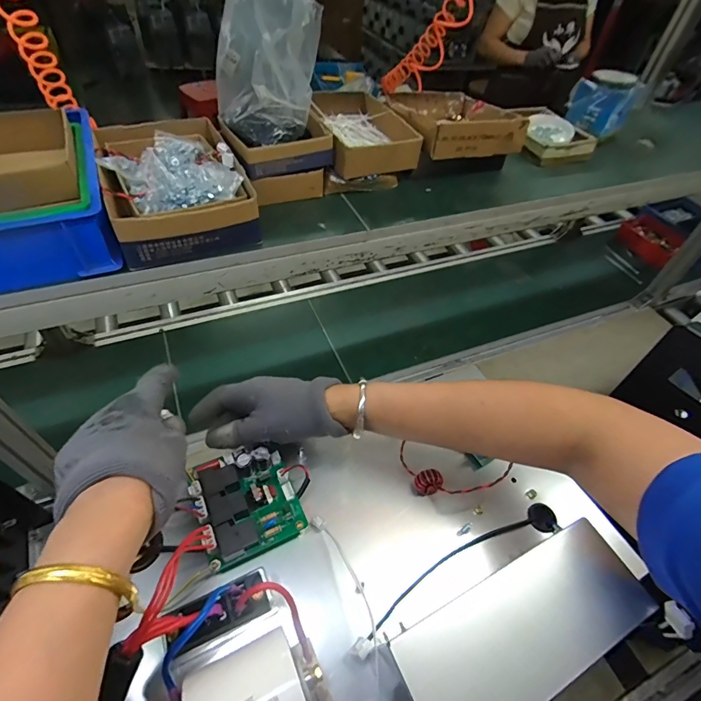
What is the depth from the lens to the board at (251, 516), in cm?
37.9
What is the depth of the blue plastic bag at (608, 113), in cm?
83.3
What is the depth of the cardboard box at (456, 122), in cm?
71.2
